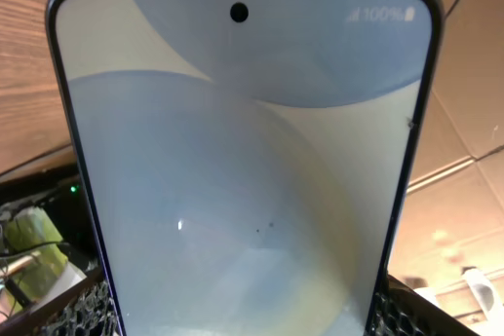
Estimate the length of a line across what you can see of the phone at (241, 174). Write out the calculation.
Physical span ≈ 7.5 cm
Endpoints: (81, 174), (407, 174)
Span in pixels = 407 − 81 = 326 px
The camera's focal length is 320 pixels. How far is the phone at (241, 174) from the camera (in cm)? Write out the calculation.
Depth = focal length × physical span / span in pixels = 320 × 7.5 / 326 = 7.4 cm
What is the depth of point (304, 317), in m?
0.09
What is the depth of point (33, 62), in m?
0.22
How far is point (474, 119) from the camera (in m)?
0.75
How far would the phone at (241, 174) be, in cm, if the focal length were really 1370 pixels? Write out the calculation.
Depth = focal length × physical span / span in pixels = 1370 × 7.5 / 326 = 31.5 cm
